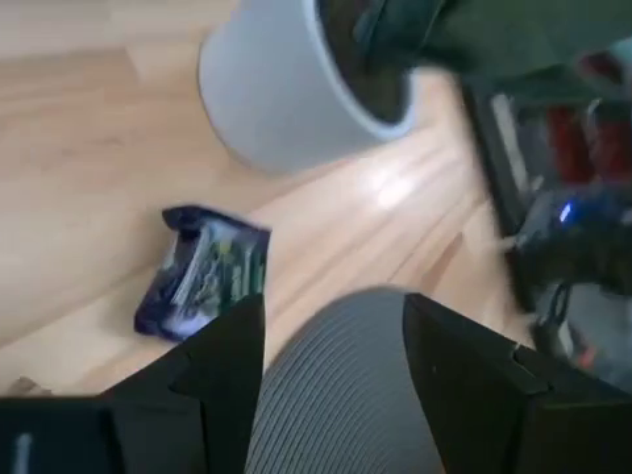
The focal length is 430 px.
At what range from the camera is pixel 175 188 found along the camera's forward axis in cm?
19.3

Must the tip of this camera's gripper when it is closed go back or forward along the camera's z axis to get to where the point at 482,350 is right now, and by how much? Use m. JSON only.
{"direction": "back", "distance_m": 0.037}

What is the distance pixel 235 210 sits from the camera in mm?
219

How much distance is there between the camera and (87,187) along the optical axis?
0.532 feet

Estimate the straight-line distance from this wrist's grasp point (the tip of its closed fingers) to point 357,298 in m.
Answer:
0.181

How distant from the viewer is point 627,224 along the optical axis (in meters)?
0.510

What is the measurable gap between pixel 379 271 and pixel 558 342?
1.307 feet

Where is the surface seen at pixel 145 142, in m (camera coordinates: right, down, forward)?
(-0.076, -0.042, 0.185)

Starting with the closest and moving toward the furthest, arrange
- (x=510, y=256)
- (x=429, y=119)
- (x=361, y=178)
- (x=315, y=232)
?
1. (x=315, y=232)
2. (x=361, y=178)
3. (x=429, y=119)
4. (x=510, y=256)

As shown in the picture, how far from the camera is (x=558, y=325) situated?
575mm

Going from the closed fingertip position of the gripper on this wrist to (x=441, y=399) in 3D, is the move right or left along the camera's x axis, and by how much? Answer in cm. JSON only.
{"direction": "right", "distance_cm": 2.0}

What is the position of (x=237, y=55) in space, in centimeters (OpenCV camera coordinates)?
(-3.6, -8.3, 19.4)

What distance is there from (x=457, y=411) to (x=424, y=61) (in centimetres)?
14.7

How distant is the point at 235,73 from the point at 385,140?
7.6cm

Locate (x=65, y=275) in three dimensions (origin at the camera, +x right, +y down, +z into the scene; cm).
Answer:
(-9.2, 1.4, 15.1)

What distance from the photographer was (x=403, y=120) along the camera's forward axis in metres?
0.215

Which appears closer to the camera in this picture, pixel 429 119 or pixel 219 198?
pixel 219 198

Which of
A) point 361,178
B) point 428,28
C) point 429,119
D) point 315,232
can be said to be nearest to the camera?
point 428,28

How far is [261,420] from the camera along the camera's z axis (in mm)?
207

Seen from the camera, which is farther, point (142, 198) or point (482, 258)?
point (482, 258)

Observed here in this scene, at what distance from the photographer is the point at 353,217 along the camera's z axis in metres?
0.302

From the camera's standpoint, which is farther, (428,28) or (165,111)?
(165,111)

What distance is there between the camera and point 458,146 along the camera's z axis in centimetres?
49.1

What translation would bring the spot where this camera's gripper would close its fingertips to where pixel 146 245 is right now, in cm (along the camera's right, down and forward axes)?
(-7.7, -1.6, 6.8)

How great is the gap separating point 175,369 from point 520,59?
0.155m

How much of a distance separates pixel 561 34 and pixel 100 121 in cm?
17.1

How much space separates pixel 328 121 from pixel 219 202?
0.068 metres
